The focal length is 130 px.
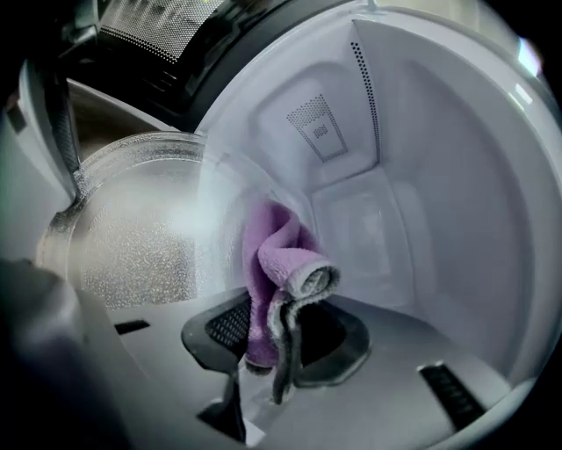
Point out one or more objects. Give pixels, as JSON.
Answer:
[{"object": "plate", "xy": [132, 228]}, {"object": "folded purple cloth", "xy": [272, 255]}]

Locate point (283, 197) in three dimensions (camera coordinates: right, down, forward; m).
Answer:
(0.002, -0.044, 0.216)

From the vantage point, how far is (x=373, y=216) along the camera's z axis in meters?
0.24

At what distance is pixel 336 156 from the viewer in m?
0.24

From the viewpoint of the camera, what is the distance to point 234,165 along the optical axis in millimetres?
143

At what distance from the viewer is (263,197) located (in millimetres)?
177

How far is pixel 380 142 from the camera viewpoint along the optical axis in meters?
0.16

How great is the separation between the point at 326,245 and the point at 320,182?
5.79 inches

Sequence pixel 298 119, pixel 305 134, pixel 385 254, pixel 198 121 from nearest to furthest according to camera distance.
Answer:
pixel 198 121 < pixel 298 119 < pixel 305 134 < pixel 385 254

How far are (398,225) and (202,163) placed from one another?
1.023ft

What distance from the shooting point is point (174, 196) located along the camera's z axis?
0.298 ft

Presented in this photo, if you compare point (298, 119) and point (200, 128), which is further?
point (298, 119)

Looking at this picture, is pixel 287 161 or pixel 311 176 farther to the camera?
pixel 311 176

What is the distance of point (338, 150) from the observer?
0.22 meters

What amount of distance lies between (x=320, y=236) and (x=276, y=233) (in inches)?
9.00

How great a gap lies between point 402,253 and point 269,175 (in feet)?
0.90

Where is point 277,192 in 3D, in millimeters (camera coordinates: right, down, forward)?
(-7, -49, 207)

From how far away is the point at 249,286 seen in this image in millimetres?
83
